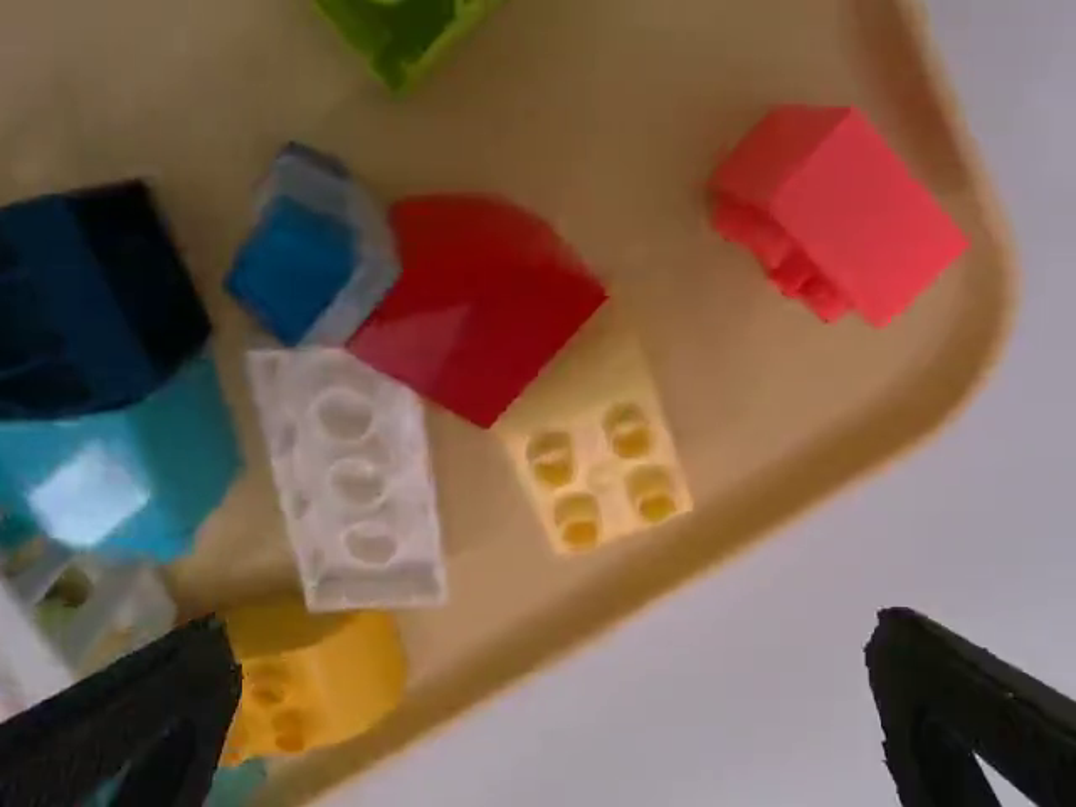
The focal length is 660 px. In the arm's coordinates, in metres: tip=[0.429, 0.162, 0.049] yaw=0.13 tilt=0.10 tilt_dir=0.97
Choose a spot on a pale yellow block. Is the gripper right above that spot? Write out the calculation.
Pale yellow block: at (596, 463)
Spot straight below the gripper: (539, 483)
Gap right in the image ≈ 0.012 m
Gap up in the image ≈ 0.005 m
Image right, in the arm's axes = (cos(yaw), sin(yaw)) = (cos(0.13), sin(0.13)) = (0.992, 0.130)
Image up, in the arm's axes = (-sin(yaw), cos(yaw)) = (-0.130, 0.992)
Move = gap right * image right + gap up * image up = 0.012 * (0.992, 0.130) + 0.005 * (-0.130, 0.992) = (0.011, 0.007) m
Target = tip + move = (0.429, 0.162) + (0.011, 0.007) = (0.440, 0.169) m
Distance to move = sqrt(0.011^2 + 0.007^2) = 0.013 m
Lined up (within 0.02 m)? 0.013 < 0.02, so yes
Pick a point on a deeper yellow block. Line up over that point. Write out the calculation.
Deeper yellow block: at (338, 675)
Spot straight below the gripper: (539, 483)
Gap right in the image ≈ -0.050 m
Gap up in the image ≈ -0.052 m
Image right, in the arm's axes = (cos(yaw), sin(yaw)) = (cos(0.13), sin(0.13)) = (0.992, 0.130)
Image up, in the arm's axes = (-sin(yaw), cos(yaw)) = (-0.130, 0.992)
Move = gap right * image right + gap up * image up = -0.050 * (0.992, 0.130) + (-0.052) * (-0.130, 0.992) = (-0.043, -0.058) m
Target = tip + move = (0.429, 0.162) + (-0.043, -0.058) = (0.386, 0.104) m
Distance to move = sqrt((-0.043)^2 + (-0.058)^2) = 0.072 m
Lined up before moving (within 0.02 m)? 0.072 >= 0.02, so no
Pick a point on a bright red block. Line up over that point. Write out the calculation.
Bright red block: at (856, 209)
Spot straight below the gripper: (539, 483)
Gap right in the image ≈ 0.053 m
Gap up in the image ≈ 0.058 m
Image right, in the arm's axes = (cos(yaw), sin(yaw)) = (cos(0.13), sin(0.13)) = (0.992, 0.130)
Image up, in the arm's axes = (-sin(yaw), cos(yaw)) = (-0.130, 0.992)
Move = gap right * image right + gap up * image up = 0.053 * (0.992, 0.130) + 0.058 * (-0.130, 0.992) = (0.045, 0.064) m
Target = tip + move = (0.429, 0.162) + (0.045, 0.064) = (0.474, 0.226) m
Distance to move = sqrt(0.045^2 + 0.064^2) = 0.078 m
Lined up before moving (within 0.02 m)? 0.078 >= 0.02, so no
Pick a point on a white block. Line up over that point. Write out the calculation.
White block: at (348, 488)
Spot straight below the gripper: (539, 483)
Gap right in the image ≈ -0.042 m
Gap up in the image ≈ -0.002 m
Image right, in the arm's axes = (cos(yaw), sin(yaw)) = (cos(0.13), sin(0.13)) = (0.992, 0.130)
Image up, in the arm's axes = (-sin(yaw), cos(yaw)) = (-0.130, 0.992)
Move = gap right * image right + gap up * image up = -0.042 * (0.992, 0.130) + (-0.002) * (-0.130, 0.992) = (-0.041, -0.007) m
Target = tip + move = (0.429, 0.162) + (-0.041, -0.007) = (0.388, 0.155) m
Distance to move = sqrt((-0.041)^2 + (-0.007)^2) = 0.042 m
Lined up before moving (within 0.02 m)? 0.042 >= 0.02, so no
